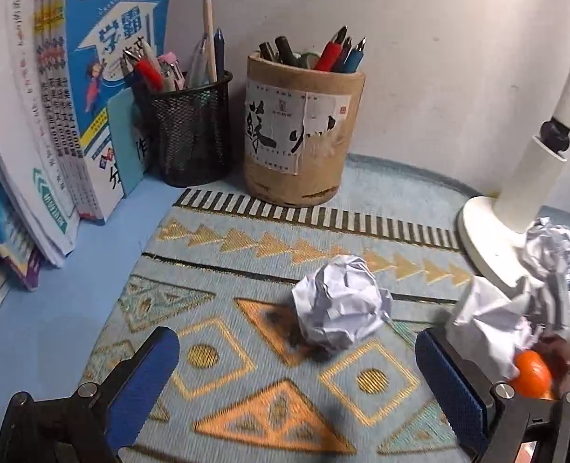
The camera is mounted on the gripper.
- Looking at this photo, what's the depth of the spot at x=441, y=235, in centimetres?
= 24.4
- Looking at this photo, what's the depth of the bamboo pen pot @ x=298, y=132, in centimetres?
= 20.4
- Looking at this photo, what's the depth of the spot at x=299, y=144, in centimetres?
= 21.1
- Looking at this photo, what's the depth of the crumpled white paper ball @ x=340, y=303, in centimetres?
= 13.6
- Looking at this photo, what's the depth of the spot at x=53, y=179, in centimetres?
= 17.2
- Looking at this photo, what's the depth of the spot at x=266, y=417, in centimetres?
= 12.8
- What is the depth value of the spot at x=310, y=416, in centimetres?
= 12.9
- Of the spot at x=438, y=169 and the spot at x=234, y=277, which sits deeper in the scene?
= spot at x=438, y=169
